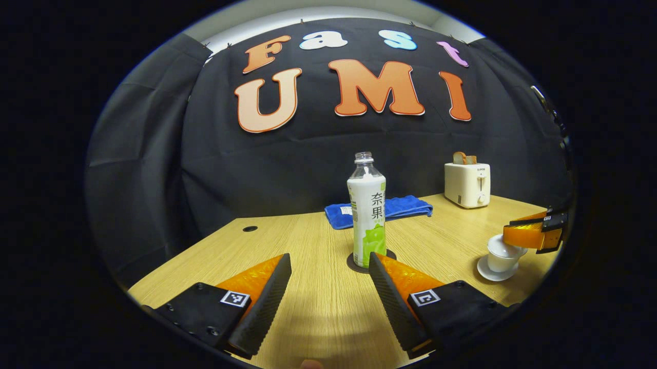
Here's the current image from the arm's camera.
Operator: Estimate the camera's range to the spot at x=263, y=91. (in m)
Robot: 0.553
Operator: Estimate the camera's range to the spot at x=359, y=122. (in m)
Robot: 0.577
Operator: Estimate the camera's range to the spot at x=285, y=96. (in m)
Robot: 0.557
